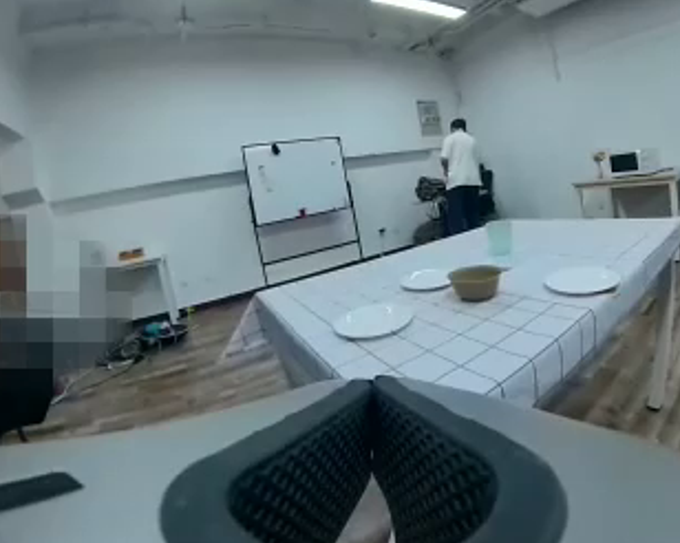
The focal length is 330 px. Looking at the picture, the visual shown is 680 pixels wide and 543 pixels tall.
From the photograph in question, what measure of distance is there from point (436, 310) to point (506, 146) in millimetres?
4528

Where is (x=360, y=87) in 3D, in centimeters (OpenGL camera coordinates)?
(24.7, 245.3, -399.9)

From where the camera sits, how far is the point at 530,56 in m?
3.34

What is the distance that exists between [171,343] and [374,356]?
2.87m

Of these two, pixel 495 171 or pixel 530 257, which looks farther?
pixel 495 171

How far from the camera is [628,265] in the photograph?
0.59 m

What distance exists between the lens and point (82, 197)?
117.73 inches

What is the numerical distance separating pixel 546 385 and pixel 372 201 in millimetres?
4118

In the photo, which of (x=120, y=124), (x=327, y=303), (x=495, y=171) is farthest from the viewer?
(x=495, y=171)

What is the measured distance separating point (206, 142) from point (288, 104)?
3.525ft

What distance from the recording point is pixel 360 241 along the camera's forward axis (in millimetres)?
4197

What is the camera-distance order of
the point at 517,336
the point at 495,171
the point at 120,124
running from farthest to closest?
the point at 495,171
the point at 120,124
the point at 517,336

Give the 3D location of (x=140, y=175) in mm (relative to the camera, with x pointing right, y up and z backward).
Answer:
(-2114, 929, -3161)

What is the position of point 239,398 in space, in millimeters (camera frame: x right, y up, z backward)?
(-576, -735, -1894)

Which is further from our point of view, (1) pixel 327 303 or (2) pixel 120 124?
(2) pixel 120 124

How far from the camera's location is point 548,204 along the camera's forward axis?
3.85 meters

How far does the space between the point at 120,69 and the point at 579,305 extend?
4232 millimetres

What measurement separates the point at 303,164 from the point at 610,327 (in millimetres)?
3569

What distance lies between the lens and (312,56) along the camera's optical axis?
3665 mm

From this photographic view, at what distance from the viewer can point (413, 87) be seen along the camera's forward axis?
4.33 m

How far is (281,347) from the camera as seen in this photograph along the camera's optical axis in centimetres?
84.9

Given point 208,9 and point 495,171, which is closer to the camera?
point 208,9

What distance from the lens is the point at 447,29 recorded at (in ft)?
11.68
